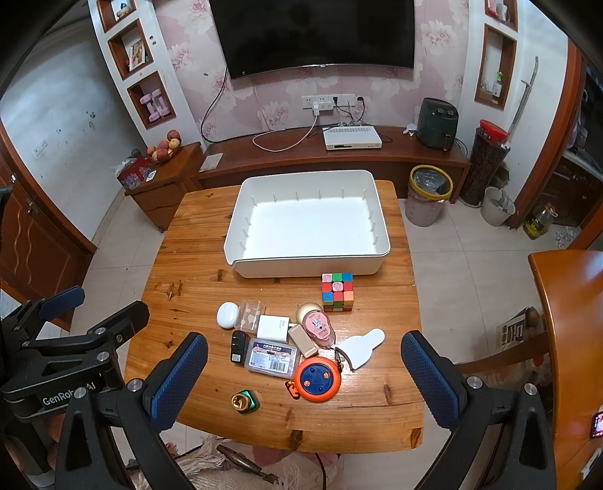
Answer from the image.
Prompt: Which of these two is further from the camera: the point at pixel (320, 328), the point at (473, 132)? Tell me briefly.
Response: The point at (473, 132) is the farther one.

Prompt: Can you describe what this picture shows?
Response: Robot grippers reach towards a wooden table holding an empty white tray and a group of small objects, in a room with a television on a floral wall.

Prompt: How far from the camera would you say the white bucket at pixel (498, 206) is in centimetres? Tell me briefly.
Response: Approximately 113.8 cm.

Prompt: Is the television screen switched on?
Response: No, it's off

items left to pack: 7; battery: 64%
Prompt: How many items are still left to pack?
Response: There are 7 items left to pack.

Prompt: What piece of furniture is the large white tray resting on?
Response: A wooden table

